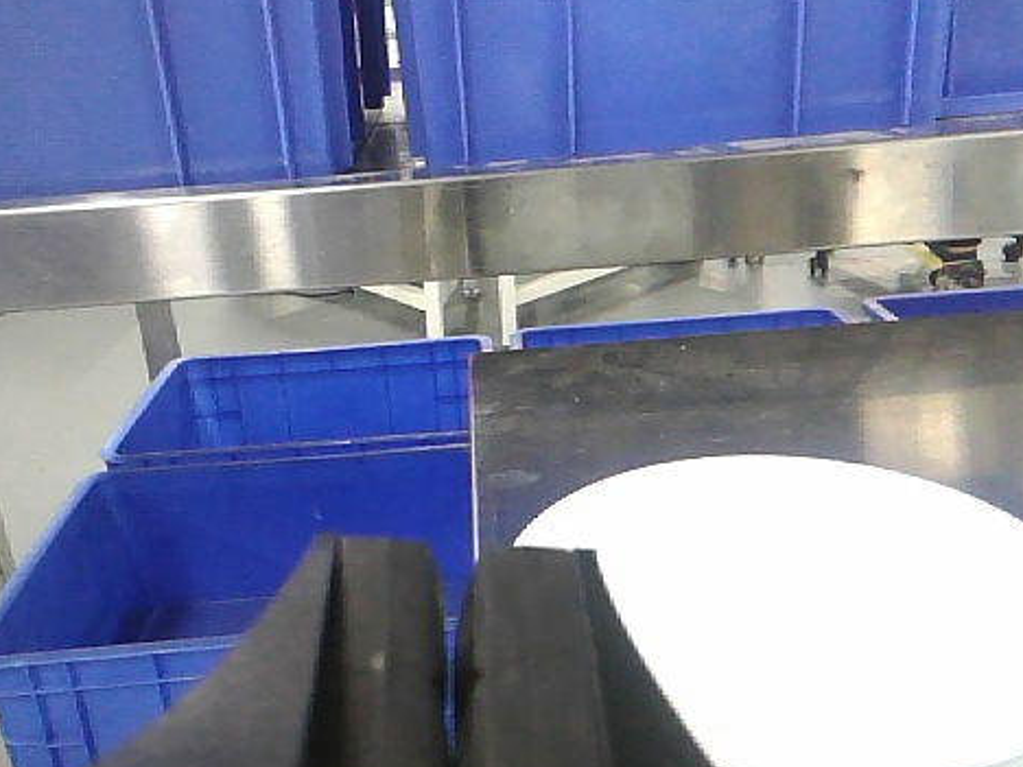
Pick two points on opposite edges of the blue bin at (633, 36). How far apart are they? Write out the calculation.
Physical size ≈ 32.2 cm
Edges: (398, 36), (947, 36)
Size in the image = 947 − 398 = 549 px
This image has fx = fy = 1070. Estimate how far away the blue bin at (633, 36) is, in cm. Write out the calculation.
Distance = focal length × physical size / size in the image = 1070 × 32.2 / 549 = 62.8 cm
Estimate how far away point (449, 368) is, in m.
1.464
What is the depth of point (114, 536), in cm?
115.1
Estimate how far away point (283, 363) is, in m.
1.450
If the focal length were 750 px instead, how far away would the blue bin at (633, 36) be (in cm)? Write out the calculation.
Distance = focal length × physical size / size in the image = 750 × 32.2 / 549 = 44.0 cm
